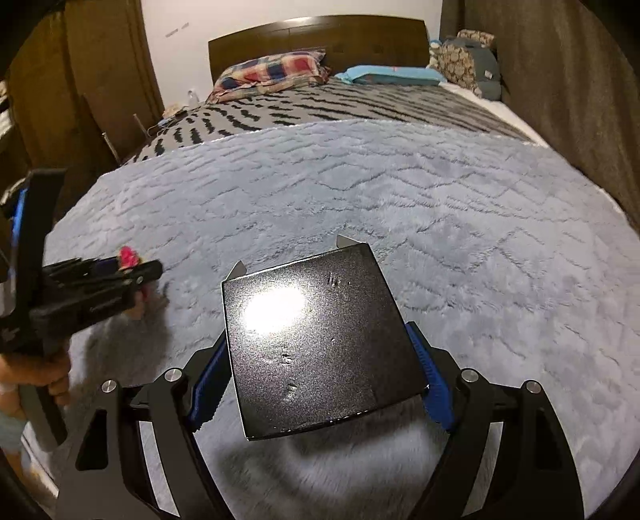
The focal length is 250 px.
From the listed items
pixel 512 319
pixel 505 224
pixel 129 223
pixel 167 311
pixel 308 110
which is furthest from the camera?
pixel 308 110

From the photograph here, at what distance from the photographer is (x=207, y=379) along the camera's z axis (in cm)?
7.0

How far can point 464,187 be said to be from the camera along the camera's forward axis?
26.4cm

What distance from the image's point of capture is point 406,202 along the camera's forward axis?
0.24 metres

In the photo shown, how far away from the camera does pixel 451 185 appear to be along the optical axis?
265 mm

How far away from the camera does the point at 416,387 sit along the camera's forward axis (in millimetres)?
72

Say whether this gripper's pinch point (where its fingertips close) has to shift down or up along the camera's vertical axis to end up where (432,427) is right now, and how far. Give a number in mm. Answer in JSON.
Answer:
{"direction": "down", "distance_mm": 53}

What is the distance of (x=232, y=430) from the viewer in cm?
11.5

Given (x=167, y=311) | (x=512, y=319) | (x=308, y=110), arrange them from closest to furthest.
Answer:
(x=512, y=319) → (x=167, y=311) → (x=308, y=110)

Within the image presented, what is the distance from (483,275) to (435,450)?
0.14 meters

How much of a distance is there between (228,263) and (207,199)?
146mm

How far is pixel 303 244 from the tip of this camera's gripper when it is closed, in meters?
0.10

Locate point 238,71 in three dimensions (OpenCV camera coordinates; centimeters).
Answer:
(-45.5, -107.8, 101.3)

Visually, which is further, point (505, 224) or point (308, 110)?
point (308, 110)

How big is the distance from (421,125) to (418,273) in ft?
1.36

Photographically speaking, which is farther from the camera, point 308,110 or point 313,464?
point 308,110

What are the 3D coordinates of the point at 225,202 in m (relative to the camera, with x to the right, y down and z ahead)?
(-0.119, -0.077, 0.291)

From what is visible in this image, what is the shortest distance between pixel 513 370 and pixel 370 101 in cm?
82.2

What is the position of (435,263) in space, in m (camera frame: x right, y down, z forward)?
(0.094, 0.000, 0.184)

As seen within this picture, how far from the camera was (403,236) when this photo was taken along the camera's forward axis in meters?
0.21

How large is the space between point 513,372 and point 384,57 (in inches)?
68.03

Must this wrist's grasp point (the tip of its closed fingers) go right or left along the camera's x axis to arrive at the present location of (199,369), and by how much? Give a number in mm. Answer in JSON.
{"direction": "left", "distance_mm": 43}

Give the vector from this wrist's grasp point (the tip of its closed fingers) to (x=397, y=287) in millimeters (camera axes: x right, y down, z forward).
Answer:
(56, -19, 44)

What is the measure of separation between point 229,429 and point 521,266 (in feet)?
0.88

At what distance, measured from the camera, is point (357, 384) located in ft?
0.25

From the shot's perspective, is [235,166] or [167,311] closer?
[167,311]

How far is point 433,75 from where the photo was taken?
3.067ft
